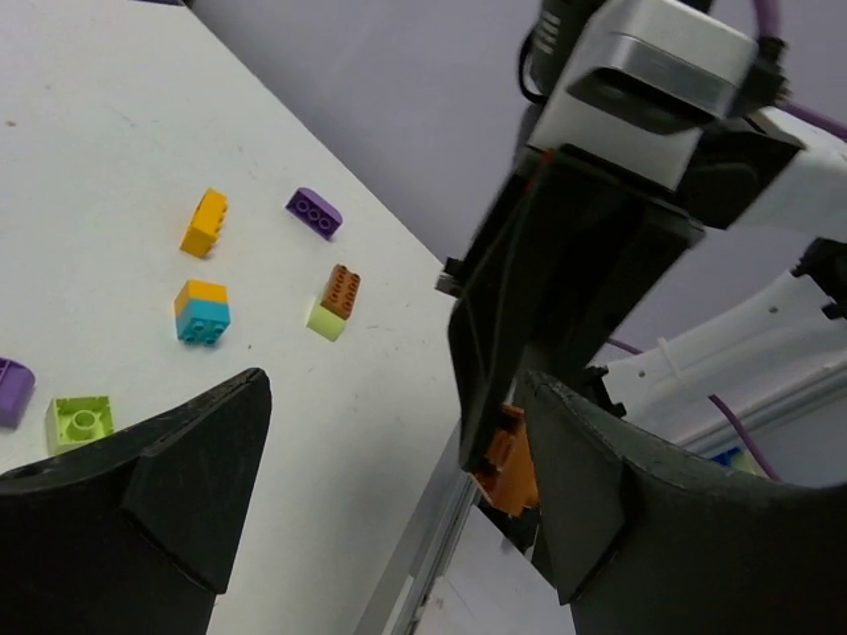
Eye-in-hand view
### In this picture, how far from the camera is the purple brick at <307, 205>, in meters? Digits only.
0.606

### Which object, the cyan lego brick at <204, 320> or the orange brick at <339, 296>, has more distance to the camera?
orange brick

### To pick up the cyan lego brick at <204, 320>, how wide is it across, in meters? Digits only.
0.041

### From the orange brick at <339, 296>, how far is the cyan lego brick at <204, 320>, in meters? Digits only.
0.154

